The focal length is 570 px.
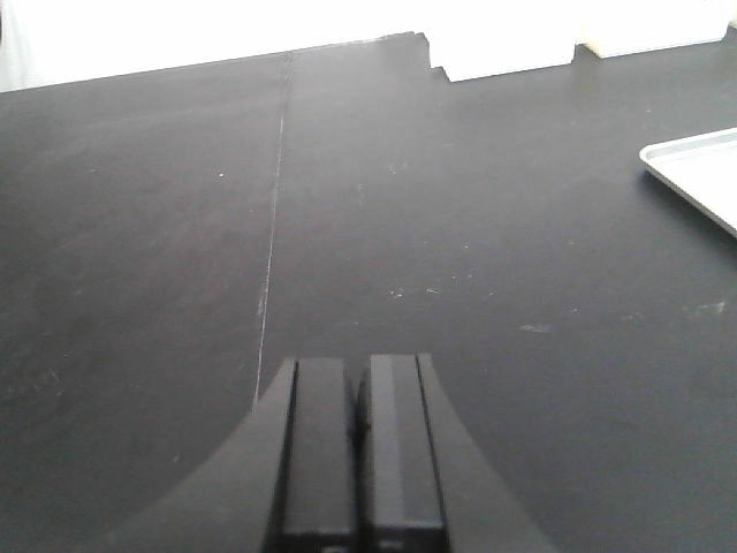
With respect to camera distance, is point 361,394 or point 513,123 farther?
point 513,123

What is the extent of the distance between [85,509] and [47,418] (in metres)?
0.066

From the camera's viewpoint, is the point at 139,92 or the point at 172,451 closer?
the point at 172,451

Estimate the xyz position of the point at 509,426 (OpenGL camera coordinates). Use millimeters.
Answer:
(69, -78, -254)

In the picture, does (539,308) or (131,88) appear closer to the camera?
(539,308)

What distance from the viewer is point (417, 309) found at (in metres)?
0.324

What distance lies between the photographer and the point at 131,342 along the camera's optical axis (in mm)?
331

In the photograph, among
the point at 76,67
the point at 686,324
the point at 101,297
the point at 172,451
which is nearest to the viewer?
the point at 172,451

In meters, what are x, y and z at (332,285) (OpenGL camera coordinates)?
(-0.014, -0.021, -0.352)

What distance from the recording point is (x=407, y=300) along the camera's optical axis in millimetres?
331

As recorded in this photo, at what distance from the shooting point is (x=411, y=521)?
0.072 m

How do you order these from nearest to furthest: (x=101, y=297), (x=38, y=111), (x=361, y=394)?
(x=361, y=394)
(x=101, y=297)
(x=38, y=111)

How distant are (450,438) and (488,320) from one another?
230 millimetres

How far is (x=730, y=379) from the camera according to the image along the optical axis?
259 millimetres

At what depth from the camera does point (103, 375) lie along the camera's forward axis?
0.312m

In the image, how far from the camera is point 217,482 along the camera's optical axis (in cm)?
7.4

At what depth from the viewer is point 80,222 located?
45.6 centimetres

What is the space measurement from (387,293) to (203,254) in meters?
0.141

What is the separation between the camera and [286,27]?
757 mm

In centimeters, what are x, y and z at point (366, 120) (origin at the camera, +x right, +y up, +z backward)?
(1.2, 12.8, -55.0)

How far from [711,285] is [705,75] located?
1.033ft

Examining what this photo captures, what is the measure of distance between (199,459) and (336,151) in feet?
1.015

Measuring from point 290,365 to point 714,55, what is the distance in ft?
2.034
